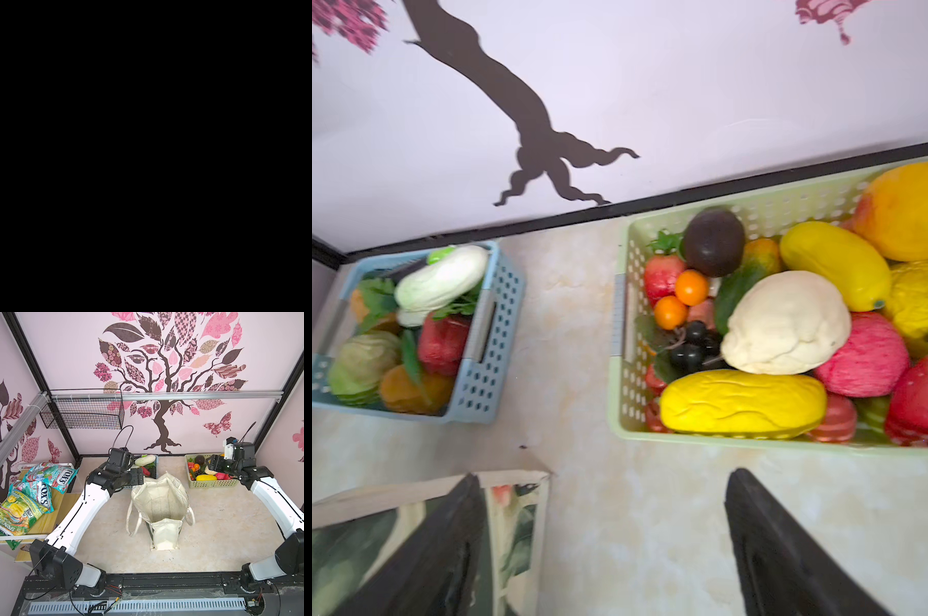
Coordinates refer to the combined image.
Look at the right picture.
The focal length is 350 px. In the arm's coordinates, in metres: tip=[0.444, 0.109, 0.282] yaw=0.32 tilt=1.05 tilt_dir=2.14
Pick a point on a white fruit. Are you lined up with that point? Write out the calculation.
White fruit: at (783, 321)
Going straight down, the gripper lands at: (716, 502)
Error right in the image ≈ 0.076 m
Error up in the image ≈ 0.099 m
Image right, in the arm's axes = (cos(yaw), sin(yaw)) = (cos(0.32), sin(0.32)) = (0.949, 0.315)
Image up, in the arm's axes = (-sin(yaw), cos(yaw)) = (-0.315, 0.949)
Move = error right · image right + error up · image up = 0.076 · (0.949, 0.315) + 0.099 · (-0.315, 0.949) = (0.041, 0.118) m
Target = tip + move = (0.444, 0.109) + (0.041, 0.118) = (0.485, 0.227) m
Length of the move = √(0.041² + 0.118²) = 0.125 m
Lined up (within 0.02 m)? 0.125 ≥ 0.02, so no
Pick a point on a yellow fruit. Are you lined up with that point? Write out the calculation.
Yellow fruit: at (745, 401)
Going straight down, the gripper lands at: (716, 502)
Error right in the image ≈ 0.041 m
Error up in the image ≈ 0.060 m
Image right, in the arm's axes = (cos(yaw), sin(yaw)) = (cos(0.32), sin(0.32)) = (0.949, 0.315)
Image up, in the arm's axes = (-sin(yaw), cos(yaw)) = (-0.315, 0.949)
Move = error right · image right + error up · image up = 0.041 · (0.949, 0.315) + 0.060 · (-0.315, 0.949) = (0.020, 0.070) m
Target = tip + move = (0.444, 0.109) + (0.020, 0.070) = (0.464, 0.179) m
Length of the move = √(0.020² + 0.070²) = 0.073 m
Lined up (within 0.02 m)? 0.073 ≥ 0.02, so no
